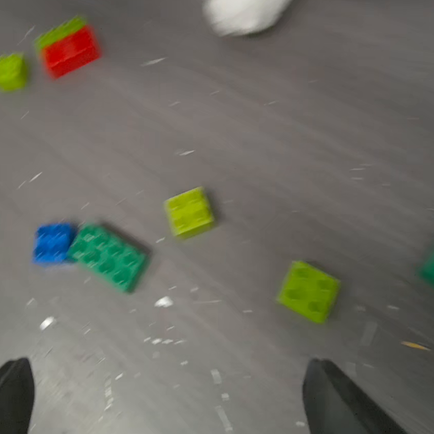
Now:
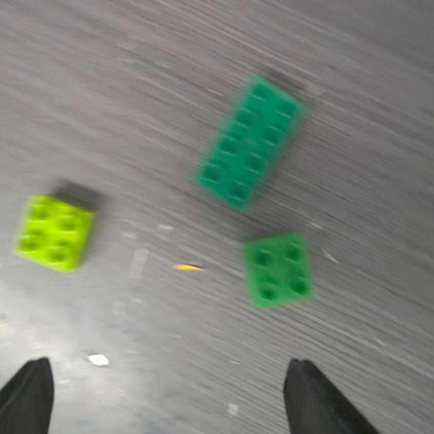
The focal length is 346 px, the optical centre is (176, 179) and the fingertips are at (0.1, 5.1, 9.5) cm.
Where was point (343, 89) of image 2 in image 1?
out of view
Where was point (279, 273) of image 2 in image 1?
out of view
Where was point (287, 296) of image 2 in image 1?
out of view
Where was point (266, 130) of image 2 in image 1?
out of view
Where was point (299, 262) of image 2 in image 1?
out of view
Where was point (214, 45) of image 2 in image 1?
[432, 177]
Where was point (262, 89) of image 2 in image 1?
out of view
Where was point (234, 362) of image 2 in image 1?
out of view
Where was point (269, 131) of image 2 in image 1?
out of view
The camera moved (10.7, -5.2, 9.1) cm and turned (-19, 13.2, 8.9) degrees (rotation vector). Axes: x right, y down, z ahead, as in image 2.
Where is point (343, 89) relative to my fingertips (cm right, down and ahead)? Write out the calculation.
Same point in image 1: out of view, so can't triangulate
Depth by eye ≈ 20.6 cm
Right of the camera ≈ 10.0 cm
Down from the camera ≈ -5.0 cm
From the fingertips = (right, down, depth) - fingertips = (10.0, -5.0, 20.6) - (0.1, 5.1, 9.5) = (9.9, -10.1, 11.1) cm
Would closing now pinch that exact spot? no
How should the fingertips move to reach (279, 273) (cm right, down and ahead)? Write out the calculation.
Same point in image 1: out of view, so can't triangulate
Depth by eye ≈ 18.2 cm
Right of the camera ≈ 5.4 cm
Down from the camera ≈ 4.6 cm
From the fingertips = (right, down, depth) - fingertips = (5.4, 4.6, 18.2) - (0.1, 5.1, 9.5) = (5.3, -0.5, 8.7) cm
Would closing now pinch that exact spot? no
